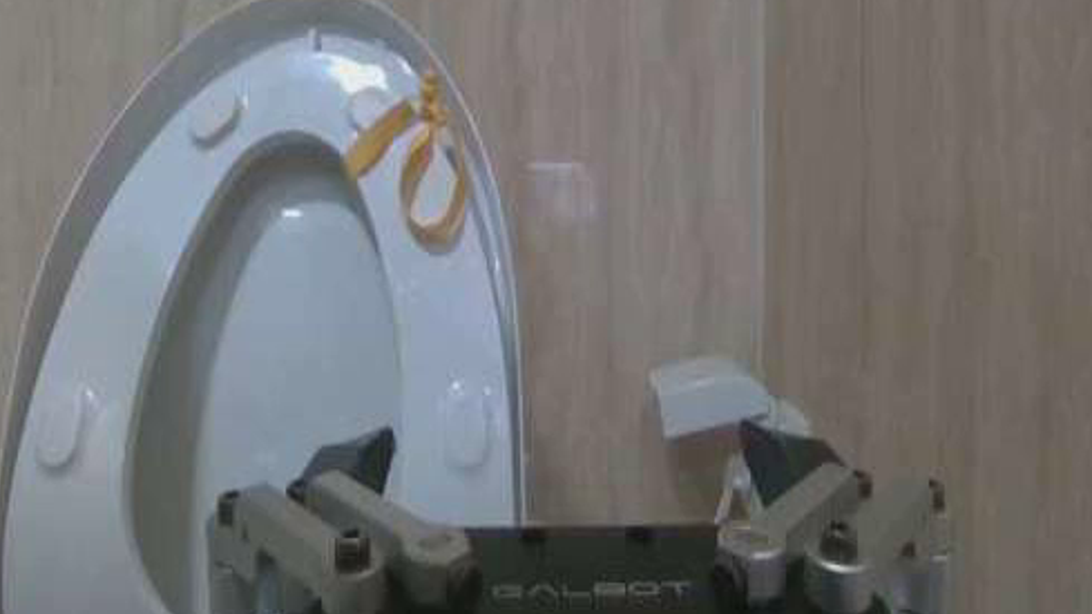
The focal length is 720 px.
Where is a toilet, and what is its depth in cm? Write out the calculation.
Location: (240, 304)
Edge pixels: (19, 351), (518, 425)
Size in pixels = sqrt((518 - 19)^2 + (425 - 351)^2) = 504 px
Real size ≈ 38.5 cm
Distance from the camera = focal length * real size / size in pixels = 720 * 38.5 / 504 = 55.0 cm
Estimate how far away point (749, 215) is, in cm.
84.7
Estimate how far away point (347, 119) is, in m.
0.593
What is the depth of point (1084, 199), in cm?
35.3
